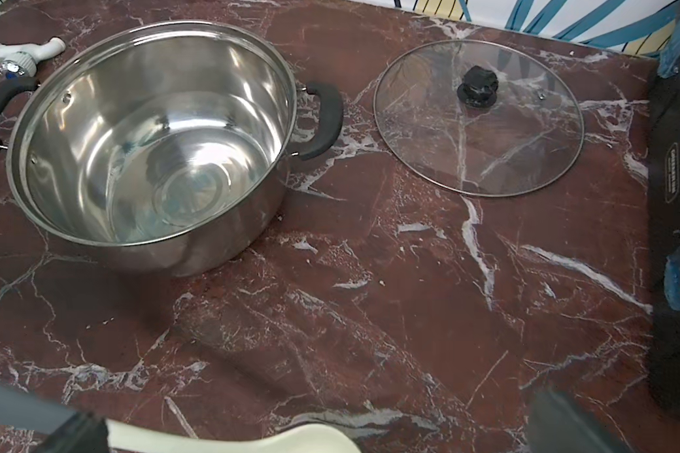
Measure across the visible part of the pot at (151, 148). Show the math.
Real span ≈ 26.4 cm
Edges: (55, 71), (274, 214)
Span in pixels = √((274 - 55)² + (214 - 71)²) = 262 px
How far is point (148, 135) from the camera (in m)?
0.517
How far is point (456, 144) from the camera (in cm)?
51.6
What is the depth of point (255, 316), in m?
0.411
